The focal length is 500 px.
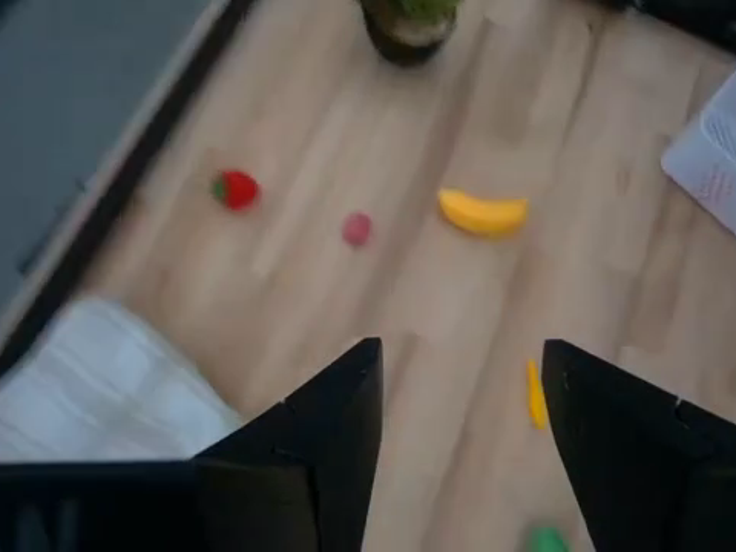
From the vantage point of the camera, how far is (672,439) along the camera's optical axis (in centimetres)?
5.9

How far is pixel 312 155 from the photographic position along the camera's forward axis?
0.539 m

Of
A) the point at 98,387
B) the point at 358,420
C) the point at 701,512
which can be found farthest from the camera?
the point at 98,387

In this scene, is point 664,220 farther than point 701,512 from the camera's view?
Yes

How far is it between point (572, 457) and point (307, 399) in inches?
1.96

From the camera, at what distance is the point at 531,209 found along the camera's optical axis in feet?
1.764

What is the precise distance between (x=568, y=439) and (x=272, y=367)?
0.416 m

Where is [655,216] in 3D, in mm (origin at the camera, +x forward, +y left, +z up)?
(544, -334, 69)

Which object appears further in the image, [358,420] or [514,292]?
[514,292]

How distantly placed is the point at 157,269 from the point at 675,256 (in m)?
0.553

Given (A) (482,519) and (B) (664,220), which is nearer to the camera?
(A) (482,519)

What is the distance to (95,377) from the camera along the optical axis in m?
0.415

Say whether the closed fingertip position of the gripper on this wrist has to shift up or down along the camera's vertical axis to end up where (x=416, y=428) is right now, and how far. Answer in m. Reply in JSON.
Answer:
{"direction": "down", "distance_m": 0.127}

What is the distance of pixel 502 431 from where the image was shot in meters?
0.476

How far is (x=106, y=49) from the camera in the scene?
1.528 meters

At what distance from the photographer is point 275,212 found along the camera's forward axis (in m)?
0.520

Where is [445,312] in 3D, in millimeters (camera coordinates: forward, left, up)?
(503, -80, -37)

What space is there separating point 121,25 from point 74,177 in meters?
0.501

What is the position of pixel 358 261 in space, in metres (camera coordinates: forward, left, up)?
(0.512, 0.009, 0.015)

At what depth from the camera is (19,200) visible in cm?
139.4

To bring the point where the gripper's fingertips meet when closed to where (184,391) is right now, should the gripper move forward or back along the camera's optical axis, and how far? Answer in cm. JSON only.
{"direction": "forward", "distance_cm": 31.7}

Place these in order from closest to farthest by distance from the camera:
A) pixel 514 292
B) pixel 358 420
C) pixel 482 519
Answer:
pixel 358 420 → pixel 482 519 → pixel 514 292

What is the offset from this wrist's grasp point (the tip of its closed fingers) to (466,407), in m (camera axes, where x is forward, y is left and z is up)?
(0.373, -0.076, -0.109)

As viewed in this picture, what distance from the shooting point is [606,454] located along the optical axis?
0.074m

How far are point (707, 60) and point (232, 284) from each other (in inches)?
25.68

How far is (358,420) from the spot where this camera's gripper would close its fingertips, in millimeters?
37

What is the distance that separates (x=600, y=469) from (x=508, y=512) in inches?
17.29
